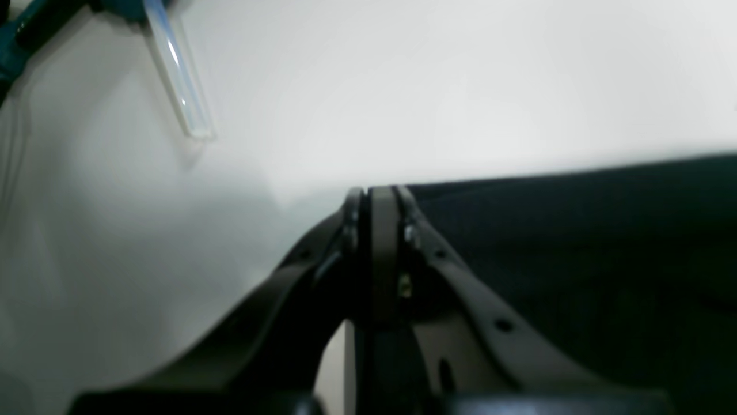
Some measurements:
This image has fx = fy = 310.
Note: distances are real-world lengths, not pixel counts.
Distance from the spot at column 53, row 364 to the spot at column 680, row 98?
Around 43.5 centimetres.

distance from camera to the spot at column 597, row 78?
Around 19.1 centimetres.

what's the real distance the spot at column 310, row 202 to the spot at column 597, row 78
Around 19.3 centimetres.

